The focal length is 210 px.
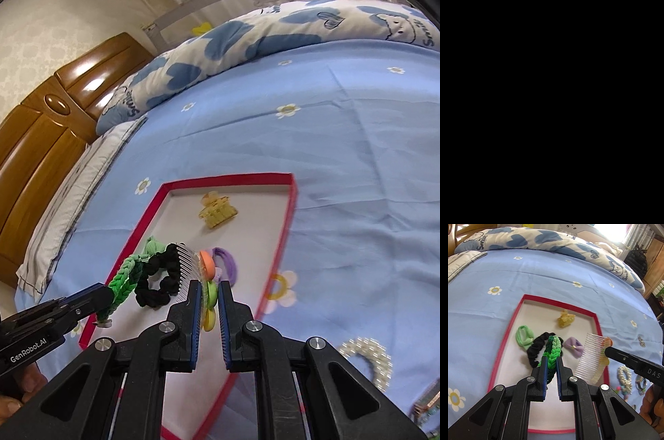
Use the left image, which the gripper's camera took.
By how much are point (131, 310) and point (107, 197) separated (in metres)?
0.36

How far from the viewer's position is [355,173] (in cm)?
19.6

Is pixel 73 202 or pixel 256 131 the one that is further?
pixel 73 202

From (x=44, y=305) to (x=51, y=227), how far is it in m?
0.48

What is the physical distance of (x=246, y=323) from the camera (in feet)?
0.26

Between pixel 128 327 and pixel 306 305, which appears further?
pixel 128 327

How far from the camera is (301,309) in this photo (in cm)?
15.4

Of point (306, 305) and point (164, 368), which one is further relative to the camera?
point (306, 305)

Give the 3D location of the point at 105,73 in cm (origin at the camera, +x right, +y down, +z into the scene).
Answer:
(-69.2, -94.5, 92.8)

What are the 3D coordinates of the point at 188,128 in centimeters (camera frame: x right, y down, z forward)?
(-7.0, -21.7, 45.7)

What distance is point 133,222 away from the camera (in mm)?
353

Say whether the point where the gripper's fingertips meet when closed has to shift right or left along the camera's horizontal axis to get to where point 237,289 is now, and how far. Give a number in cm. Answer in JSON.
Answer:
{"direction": "right", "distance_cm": 2.5}

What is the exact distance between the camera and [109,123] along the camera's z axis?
78.3cm

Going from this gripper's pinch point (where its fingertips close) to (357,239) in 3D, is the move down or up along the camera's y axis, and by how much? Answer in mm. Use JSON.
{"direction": "up", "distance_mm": 28}

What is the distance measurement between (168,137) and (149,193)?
0.19 metres

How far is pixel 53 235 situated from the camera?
46.8 centimetres

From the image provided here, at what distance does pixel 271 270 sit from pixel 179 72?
0.79 m

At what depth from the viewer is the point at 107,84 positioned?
944 millimetres

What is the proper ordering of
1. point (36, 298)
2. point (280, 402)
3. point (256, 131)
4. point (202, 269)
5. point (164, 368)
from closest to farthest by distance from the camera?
point (280, 402) → point (164, 368) → point (202, 269) → point (256, 131) → point (36, 298)

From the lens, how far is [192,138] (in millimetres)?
420

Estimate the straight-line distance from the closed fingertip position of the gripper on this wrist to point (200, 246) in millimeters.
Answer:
123

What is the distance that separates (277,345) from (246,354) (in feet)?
0.04

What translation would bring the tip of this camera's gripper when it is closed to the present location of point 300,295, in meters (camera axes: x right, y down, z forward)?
(0.077, 0.019, 0.035)

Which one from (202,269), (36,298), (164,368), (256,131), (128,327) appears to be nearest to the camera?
(164,368)

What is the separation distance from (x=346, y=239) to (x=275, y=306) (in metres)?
0.09

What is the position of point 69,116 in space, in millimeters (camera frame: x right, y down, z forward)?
(-777, -563, 785)

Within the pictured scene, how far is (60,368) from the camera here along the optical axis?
0.22 metres
